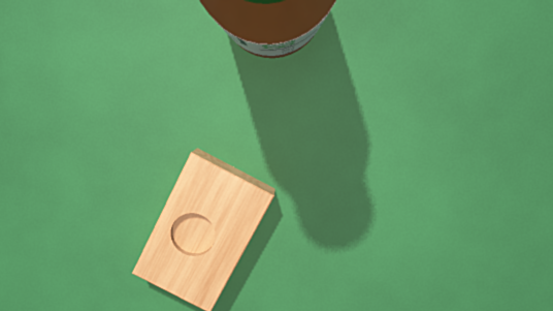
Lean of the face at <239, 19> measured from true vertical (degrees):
23
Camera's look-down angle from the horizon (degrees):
82
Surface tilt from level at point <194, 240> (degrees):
0
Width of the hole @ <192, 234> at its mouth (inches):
0.8
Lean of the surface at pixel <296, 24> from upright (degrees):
23
